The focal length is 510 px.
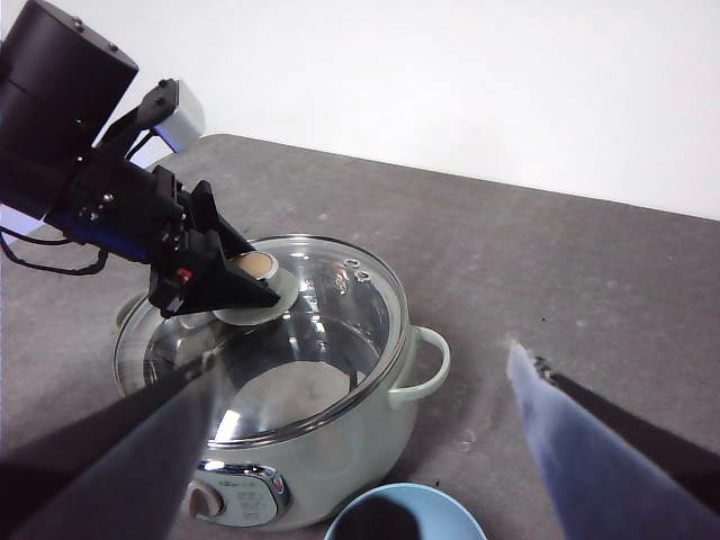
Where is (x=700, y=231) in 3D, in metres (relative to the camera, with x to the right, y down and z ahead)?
(0.444, -0.050, 0.683)

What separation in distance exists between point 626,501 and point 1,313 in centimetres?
78.9

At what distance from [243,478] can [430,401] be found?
22.3cm

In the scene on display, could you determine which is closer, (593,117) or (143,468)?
(143,468)

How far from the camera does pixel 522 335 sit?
22.36 inches

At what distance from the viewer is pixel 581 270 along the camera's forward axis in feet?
2.11

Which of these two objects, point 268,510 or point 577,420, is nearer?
point 577,420

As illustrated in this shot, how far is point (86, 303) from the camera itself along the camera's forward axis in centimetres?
67.5

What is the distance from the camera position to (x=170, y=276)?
1.088 feet

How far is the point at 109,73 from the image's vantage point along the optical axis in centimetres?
27.1

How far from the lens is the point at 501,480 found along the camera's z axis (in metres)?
0.44

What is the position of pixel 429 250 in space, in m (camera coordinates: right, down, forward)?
(0.084, -0.025, 0.705)

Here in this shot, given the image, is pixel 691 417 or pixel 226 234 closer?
pixel 226 234

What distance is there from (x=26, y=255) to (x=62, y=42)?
651mm

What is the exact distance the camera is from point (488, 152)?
81.9 centimetres

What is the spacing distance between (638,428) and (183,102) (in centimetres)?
28.9

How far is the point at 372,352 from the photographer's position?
1.548 ft
